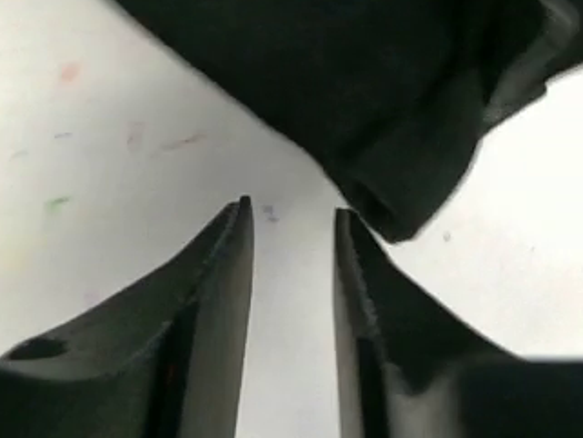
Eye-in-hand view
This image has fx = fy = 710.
### Can you tell how far the point at <538, 258> is from the camera?
roughly 29.5 centimetres

### Depth to the point at <329, 129>, please.
roughly 24.3 centimetres

### Determine the additional camera distance of the point at <418, 237> over the point at <79, 226>.
roughly 5.2 centimetres

### how far away is the point at <31, 126> from the camera in this shot
roughly 20.9 centimetres

### is the point at <291, 286> further away than 18 centimetres from cam
yes

### Depth of the point at <373, 422> from the viewer?
roughly 6.4 centimetres

